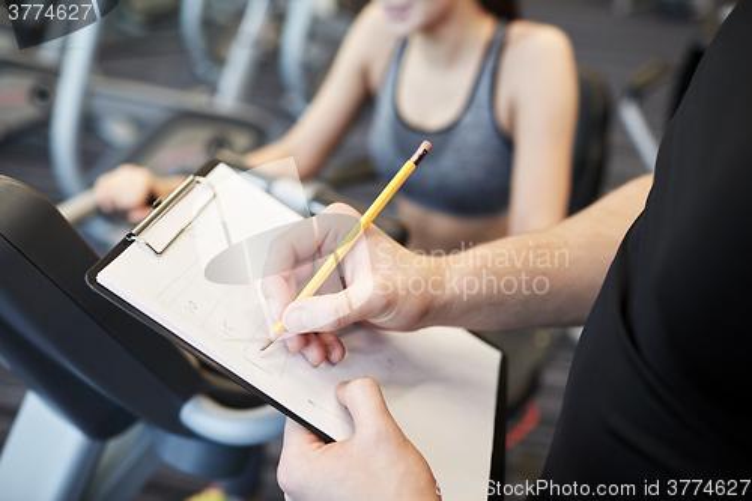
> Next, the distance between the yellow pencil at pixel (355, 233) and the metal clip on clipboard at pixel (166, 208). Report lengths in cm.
About 12.8 centimeters
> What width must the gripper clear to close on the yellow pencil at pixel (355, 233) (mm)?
About 6 millimeters
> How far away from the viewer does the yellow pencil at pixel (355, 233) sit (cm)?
About 47.2 centimeters
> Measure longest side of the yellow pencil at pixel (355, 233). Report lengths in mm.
About 181 millimeters
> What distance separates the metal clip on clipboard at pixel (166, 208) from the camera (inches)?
About 17.6 inches
